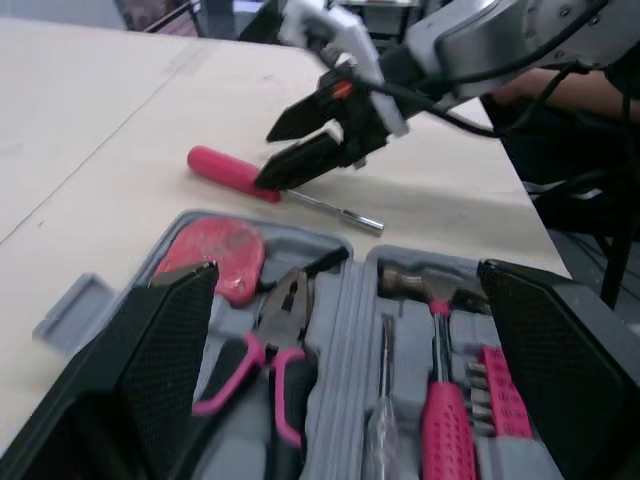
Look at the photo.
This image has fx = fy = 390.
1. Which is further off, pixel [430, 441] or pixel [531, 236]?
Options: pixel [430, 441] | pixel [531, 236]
pixel [531, 236]
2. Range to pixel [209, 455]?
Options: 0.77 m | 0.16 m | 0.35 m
0.16 m
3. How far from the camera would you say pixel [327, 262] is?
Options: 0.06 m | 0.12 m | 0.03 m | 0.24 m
0.24 m
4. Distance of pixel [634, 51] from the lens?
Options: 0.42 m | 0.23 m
0.23 m
